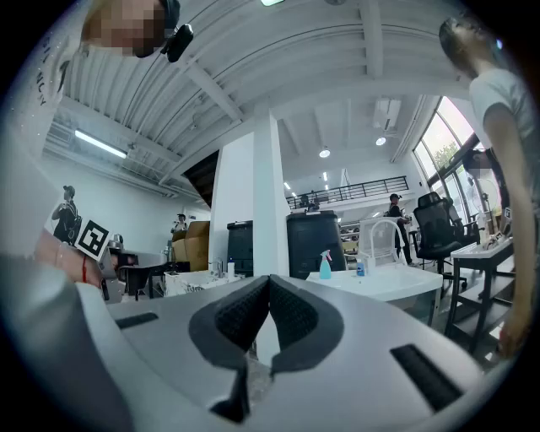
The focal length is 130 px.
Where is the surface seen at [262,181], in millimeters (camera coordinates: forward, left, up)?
(1069, 55, 282)

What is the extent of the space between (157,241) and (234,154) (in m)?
3.253

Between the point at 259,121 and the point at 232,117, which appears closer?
the point at 259,121

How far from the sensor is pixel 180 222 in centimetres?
323.8

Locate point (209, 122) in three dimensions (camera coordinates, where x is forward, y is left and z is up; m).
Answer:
(1.673, 0.957, 1.478)

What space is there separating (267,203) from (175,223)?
151.64 inches

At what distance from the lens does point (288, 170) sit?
6.449 meters

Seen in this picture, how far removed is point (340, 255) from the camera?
102.5 cm

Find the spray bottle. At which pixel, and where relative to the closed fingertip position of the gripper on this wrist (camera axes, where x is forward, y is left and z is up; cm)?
[326, 265], offset (69.9, -40.1, -29.9)

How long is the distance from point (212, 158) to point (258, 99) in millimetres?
1341

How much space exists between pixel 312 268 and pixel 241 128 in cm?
195.7

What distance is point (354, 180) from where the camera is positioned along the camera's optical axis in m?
5.233

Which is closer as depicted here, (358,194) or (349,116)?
(349,116)

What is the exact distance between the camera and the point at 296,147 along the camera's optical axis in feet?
17.713

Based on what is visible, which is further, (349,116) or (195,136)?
(349,116)

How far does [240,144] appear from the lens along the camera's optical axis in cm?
236.4

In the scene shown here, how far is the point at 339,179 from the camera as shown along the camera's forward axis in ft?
18.939

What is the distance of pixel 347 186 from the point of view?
17.194ft
